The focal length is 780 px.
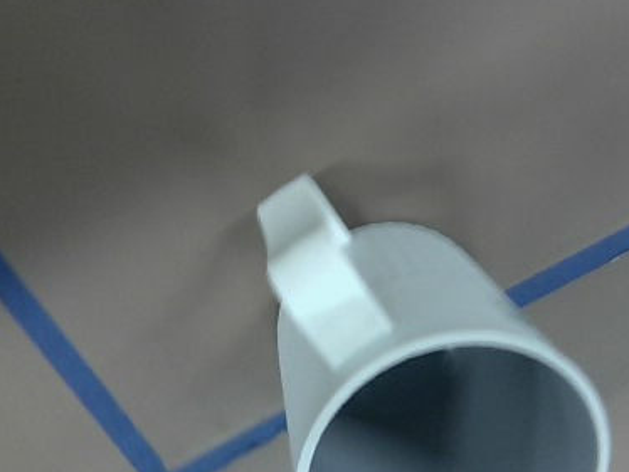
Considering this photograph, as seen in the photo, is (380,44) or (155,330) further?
(155,330)

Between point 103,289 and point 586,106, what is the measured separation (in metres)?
0.193

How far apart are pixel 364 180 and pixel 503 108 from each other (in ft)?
0.192

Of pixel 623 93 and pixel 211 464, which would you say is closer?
pixel 623 93

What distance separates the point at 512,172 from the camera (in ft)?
0.977

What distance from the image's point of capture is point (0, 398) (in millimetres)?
300

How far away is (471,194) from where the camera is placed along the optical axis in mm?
298

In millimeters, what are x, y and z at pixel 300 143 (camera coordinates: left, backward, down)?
(5, -285, -33)

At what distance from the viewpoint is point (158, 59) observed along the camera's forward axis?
27.2 centimetres

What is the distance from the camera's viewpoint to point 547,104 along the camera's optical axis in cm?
29.2

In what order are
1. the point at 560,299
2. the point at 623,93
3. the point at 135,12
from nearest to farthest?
1. the point at 135,12
2. the point at 623,93
3. the point at 560,299

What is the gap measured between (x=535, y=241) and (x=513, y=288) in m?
0.021

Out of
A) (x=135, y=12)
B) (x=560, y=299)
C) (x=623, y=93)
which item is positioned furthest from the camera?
(x=560, y=299)

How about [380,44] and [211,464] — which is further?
[211,464]

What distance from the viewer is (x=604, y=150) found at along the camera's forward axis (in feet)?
0.982

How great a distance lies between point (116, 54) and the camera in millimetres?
270

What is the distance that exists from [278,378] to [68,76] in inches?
5.32

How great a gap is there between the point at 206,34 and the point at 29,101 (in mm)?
62

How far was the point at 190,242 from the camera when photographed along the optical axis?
29.1 cm

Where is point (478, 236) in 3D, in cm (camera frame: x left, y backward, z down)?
(-6.4, -30.3, 0.0)

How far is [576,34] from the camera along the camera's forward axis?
286 mm

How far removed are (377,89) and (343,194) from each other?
40mm

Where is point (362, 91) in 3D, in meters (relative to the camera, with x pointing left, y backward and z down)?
(-0.017, -0.283, -0.052)
